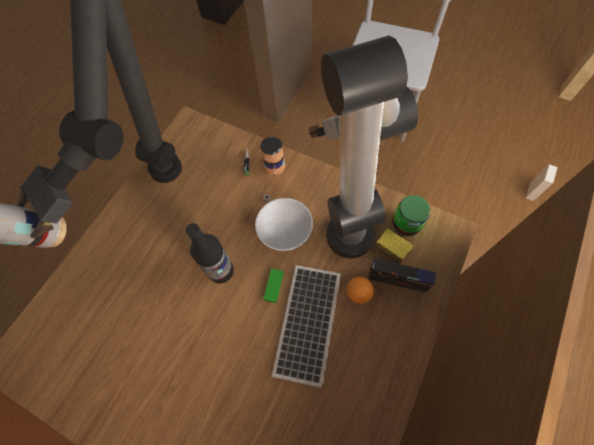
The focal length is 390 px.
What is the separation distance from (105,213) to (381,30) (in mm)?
1782

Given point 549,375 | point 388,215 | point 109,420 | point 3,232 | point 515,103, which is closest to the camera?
point 549,375

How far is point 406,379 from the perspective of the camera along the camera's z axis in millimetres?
998

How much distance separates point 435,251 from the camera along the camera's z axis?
3.724 ft

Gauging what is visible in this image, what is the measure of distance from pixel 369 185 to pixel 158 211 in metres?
0.691

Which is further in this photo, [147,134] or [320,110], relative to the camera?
[320,110]

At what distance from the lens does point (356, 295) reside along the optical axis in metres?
1.033

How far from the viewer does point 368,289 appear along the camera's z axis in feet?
3.391

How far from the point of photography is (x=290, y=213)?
1.183 metres

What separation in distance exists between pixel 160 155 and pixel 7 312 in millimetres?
1602

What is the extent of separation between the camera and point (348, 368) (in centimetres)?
101.3

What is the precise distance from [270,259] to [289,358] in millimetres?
279

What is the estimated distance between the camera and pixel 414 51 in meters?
2.110

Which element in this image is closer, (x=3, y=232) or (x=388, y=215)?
(x=3, y=232)

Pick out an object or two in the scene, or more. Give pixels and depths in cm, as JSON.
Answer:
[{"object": "block", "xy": [273, 285], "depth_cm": 109.0}, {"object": "bowl", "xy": [283, 224], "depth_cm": 118.2}, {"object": "jar", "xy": [411, 215], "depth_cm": 107.3}, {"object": "keyboard", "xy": [307, 326], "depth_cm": 104.6}]

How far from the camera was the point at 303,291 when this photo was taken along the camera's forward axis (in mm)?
1082

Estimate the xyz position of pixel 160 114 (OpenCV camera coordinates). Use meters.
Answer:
(-0.907, -0.720, 2.582)

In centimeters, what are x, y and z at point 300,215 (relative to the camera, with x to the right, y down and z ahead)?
(0.9, -2.1, 117.2)
